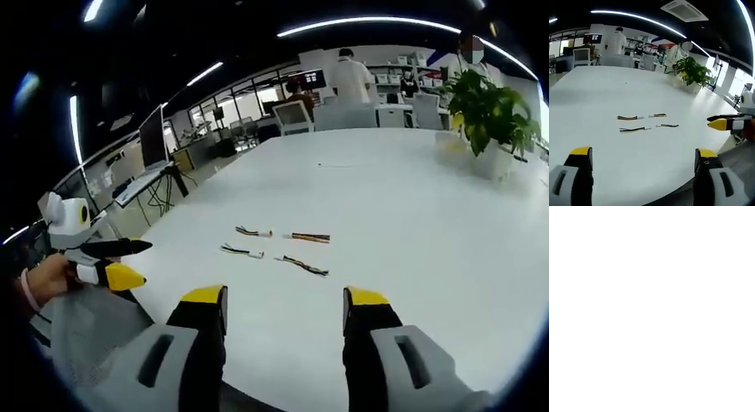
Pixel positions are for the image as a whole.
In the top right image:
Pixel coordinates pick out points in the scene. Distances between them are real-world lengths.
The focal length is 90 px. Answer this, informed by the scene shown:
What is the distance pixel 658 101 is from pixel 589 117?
33.7 centimetres

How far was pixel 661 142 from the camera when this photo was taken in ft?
0.828

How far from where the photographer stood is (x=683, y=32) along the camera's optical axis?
12.123ft

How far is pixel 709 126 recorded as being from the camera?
0.179m

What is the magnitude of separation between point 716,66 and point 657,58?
313.1cm

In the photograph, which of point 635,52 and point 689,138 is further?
point 635,52

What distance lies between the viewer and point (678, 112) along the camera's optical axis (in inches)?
17.01

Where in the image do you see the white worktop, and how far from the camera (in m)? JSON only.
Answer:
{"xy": [593, 94], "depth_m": 0.367}

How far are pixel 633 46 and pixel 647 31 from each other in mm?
1299

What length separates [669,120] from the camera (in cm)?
36.0

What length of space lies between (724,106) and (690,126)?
0.973 m

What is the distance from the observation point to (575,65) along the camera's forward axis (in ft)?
5.073

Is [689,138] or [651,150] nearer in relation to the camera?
[651,150]

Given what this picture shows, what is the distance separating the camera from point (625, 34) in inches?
167.64

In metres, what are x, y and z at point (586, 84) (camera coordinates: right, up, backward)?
(-0.381, 0.116, -0.432)

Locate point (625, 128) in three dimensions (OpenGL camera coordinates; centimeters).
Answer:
(-7.9, -7.6, -25.9)

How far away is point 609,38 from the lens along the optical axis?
6.172 ft
